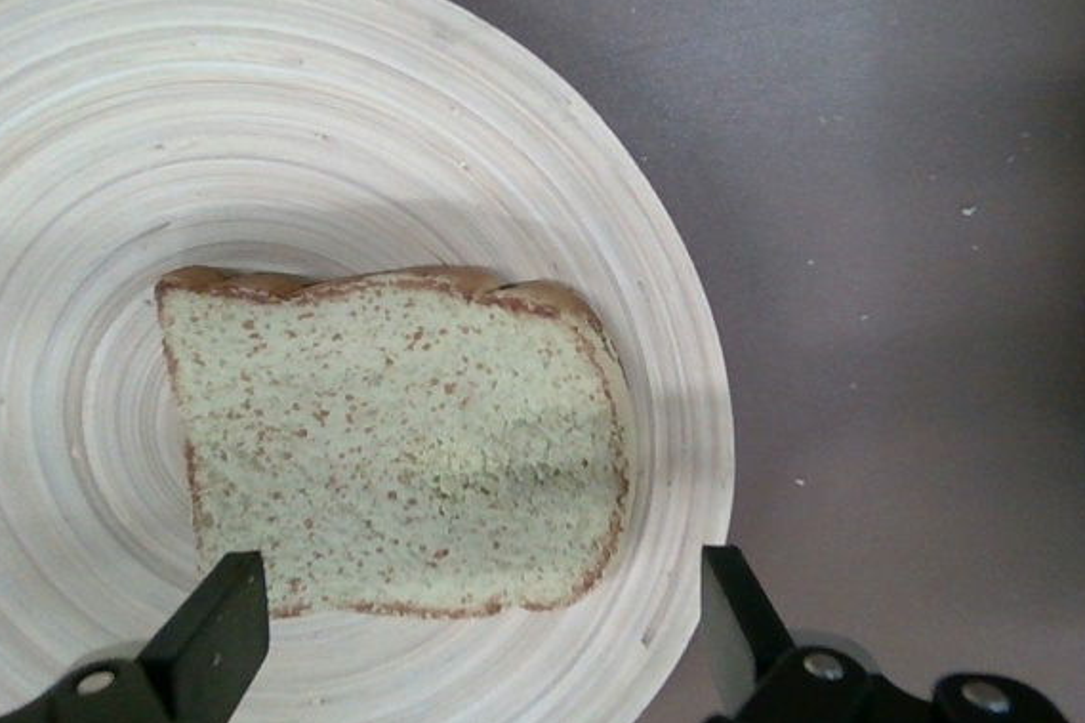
Estimate the bread's real width, not how big it looks in the image.
The bread: about 5.6 in.
What's the distance to the plate from the camera position?
Estimated at 8.4 in.
